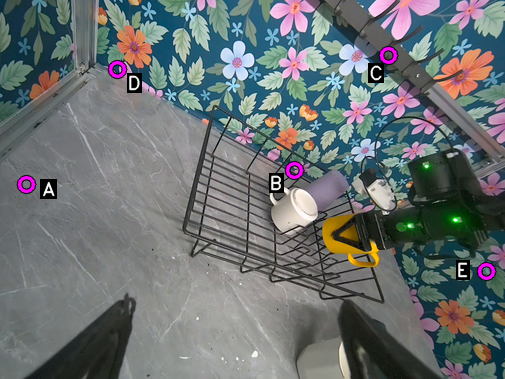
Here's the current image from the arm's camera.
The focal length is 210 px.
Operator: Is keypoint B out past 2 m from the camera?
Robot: nope
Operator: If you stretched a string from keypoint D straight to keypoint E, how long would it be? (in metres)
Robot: The distance separating keypoint D and keypoint E is roughly 1.201 m.
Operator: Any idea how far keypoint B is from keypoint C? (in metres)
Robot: Straight-line distance, keypoint B to keypoint C: 0.406 m.
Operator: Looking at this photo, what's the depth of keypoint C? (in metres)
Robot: The z-distance from the camera to keypoint C is 0.509 m.
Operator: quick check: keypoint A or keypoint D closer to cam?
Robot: Between keypoint A and keypoint D, the one that comes first in depth is keypoint A.
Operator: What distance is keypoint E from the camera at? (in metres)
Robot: The image puts keypoint E at a depth of 0.687 m.
